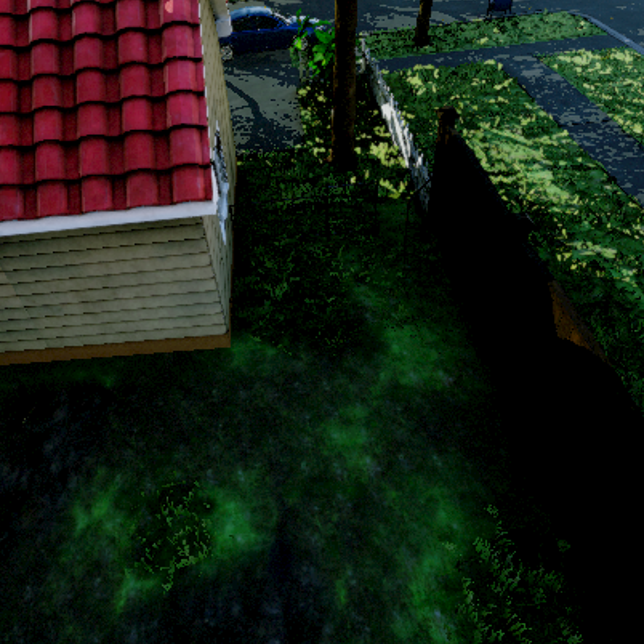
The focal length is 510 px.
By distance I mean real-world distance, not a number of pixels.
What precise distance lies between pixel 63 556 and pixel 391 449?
4.37 metres

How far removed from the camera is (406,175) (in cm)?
1155

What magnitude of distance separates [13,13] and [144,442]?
5975mm

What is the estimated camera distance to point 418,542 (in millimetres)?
6476

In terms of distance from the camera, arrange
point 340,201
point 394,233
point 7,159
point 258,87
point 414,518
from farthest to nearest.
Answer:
point 258,87
point 340,201
point 394,233
point 414,518
point 7,159

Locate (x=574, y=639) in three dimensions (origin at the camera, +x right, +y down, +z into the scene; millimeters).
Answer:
(2342, 2993, 5779)

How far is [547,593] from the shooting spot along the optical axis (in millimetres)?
6174

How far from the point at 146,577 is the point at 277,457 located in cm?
213

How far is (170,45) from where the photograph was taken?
5.52 meters

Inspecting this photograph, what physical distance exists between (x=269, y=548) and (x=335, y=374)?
2.61 meters

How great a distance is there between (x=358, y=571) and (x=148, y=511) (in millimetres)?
2692

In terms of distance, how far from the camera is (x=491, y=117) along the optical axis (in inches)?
532

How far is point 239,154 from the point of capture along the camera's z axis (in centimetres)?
1264

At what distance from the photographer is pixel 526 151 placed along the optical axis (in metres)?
12.3

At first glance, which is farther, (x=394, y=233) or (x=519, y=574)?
(x=394, y=233)

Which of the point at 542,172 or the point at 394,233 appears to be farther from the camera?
the point at 542,172

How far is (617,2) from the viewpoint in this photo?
1912 cm

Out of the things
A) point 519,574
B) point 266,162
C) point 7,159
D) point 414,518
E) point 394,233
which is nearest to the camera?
point 7,159

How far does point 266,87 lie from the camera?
15691 millimetres

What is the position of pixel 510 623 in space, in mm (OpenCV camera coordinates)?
(1828, 3003, 5980)

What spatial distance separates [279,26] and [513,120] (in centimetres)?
896

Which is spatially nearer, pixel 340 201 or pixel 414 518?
pixel 414 518

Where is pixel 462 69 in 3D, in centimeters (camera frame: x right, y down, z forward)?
(421, -778, 1565)
